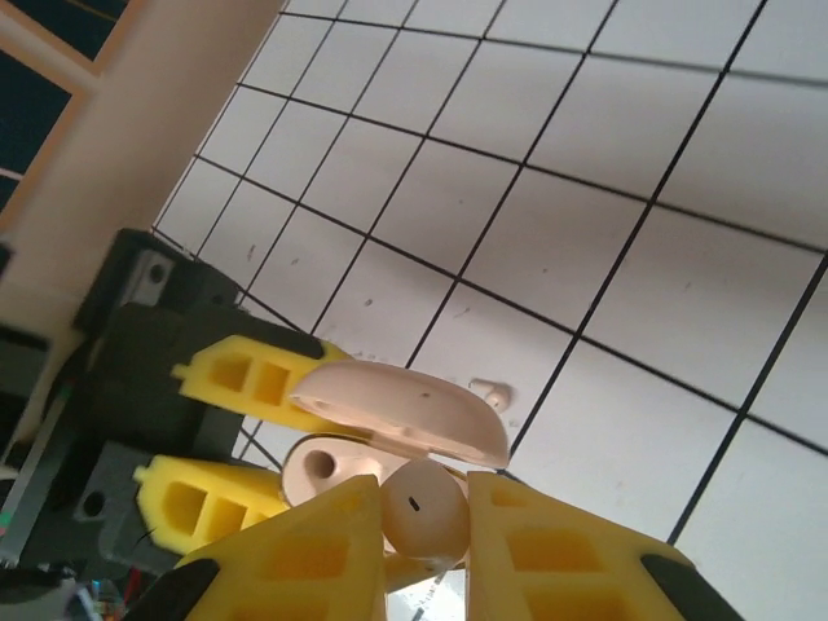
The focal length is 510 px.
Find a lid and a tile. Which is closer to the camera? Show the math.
Lid: pixel (418, 410), depth ~ 10.9 cm
Tile: pixel (703, 294), depth ~ 30.2 cm
Comparison: 10.9 < 30.2
Closer to the camera: lid
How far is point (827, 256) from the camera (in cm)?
27.8
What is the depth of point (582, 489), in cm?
30.2
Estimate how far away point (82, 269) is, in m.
0.64
